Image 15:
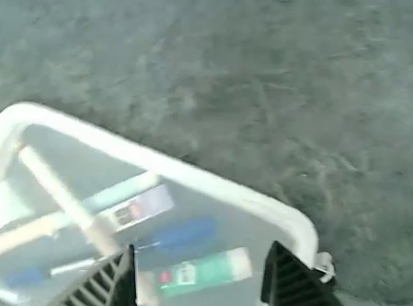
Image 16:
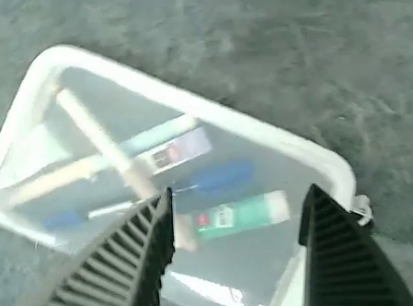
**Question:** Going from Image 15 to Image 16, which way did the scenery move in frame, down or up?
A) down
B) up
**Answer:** B

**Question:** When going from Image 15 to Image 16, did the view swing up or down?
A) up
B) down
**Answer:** B

